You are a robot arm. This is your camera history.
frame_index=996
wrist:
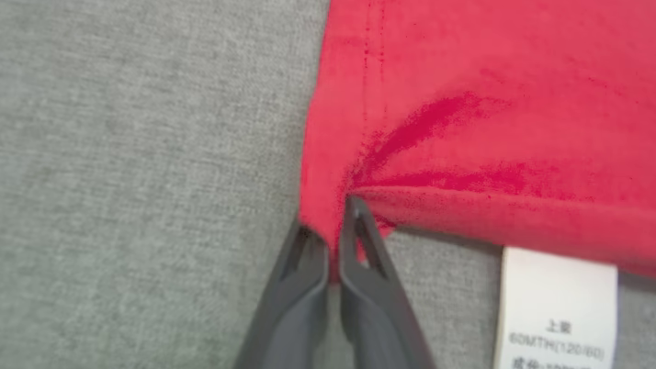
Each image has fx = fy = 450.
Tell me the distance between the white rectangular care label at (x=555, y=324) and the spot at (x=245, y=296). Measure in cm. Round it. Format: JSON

{"answer_cm": 7}

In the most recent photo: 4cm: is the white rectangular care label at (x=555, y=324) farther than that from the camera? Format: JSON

{"answer": true}

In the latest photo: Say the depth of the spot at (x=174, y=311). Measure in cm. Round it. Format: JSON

{"answer_cm": 9}

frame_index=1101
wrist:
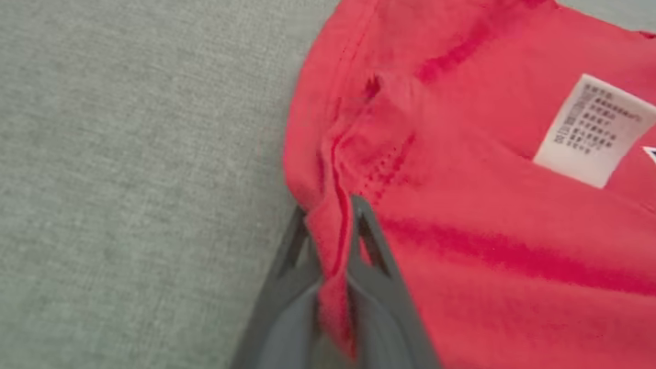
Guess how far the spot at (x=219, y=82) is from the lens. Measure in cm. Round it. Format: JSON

{"answer_cm": 16}

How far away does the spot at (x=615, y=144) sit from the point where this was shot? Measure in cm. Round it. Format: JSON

{"answer_cm": 14}

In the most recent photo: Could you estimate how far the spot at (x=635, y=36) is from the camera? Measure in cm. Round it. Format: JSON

{"answer_cm": 24}

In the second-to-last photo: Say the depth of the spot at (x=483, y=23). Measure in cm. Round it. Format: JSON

{"answer_cm": 15}

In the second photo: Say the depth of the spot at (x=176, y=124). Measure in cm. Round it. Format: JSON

{"answer_cm": 14}

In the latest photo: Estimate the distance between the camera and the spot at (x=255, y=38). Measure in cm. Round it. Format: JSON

{"answer_cm": 18}

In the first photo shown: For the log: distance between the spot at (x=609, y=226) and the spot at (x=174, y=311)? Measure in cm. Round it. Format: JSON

{"answer_cm": 10}

